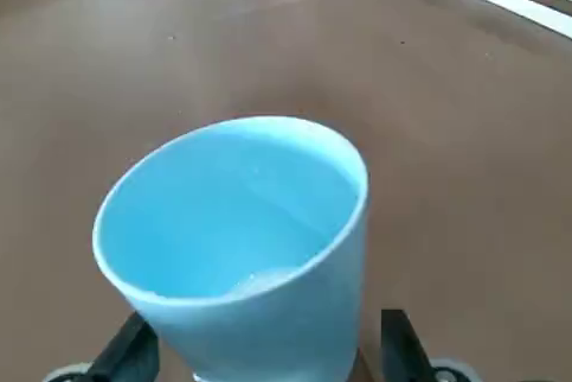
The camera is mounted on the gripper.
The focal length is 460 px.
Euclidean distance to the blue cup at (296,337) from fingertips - 4.0 centimetres.
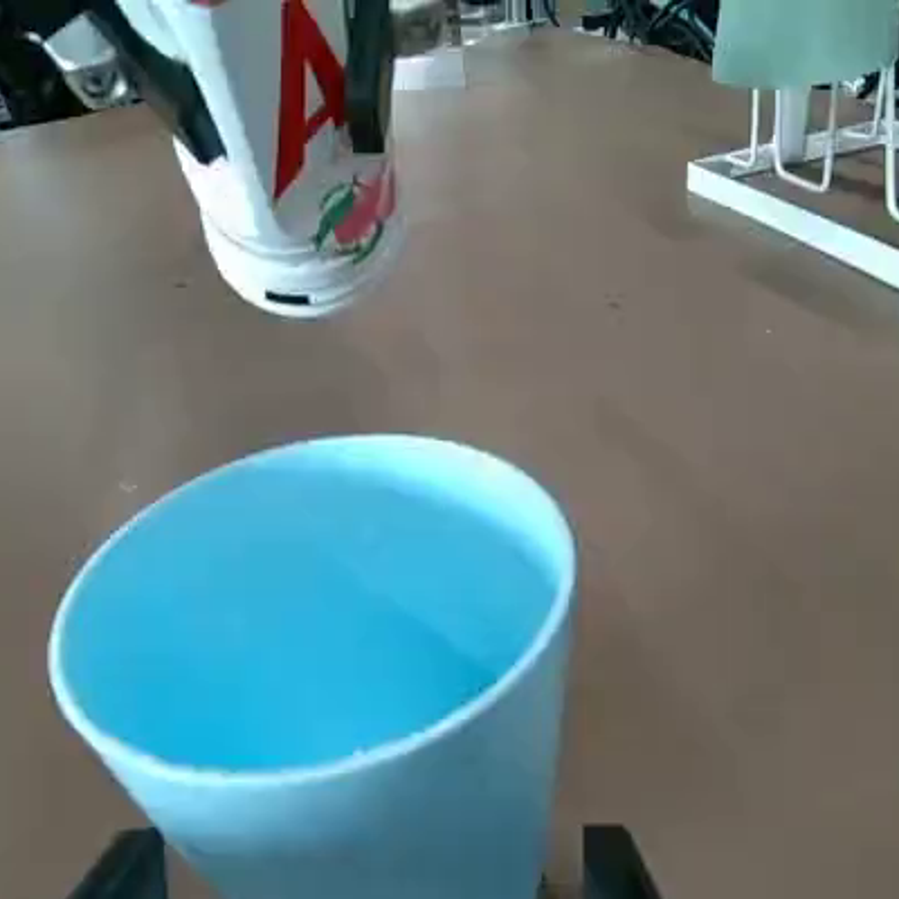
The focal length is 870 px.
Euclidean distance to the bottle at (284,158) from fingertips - 14.2 centimetres.
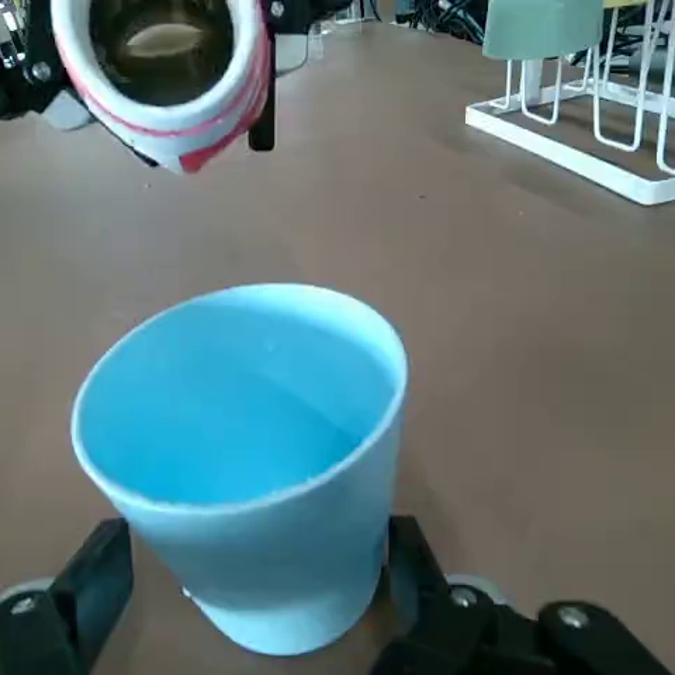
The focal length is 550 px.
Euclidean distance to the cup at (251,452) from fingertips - 2.5 centimetres.
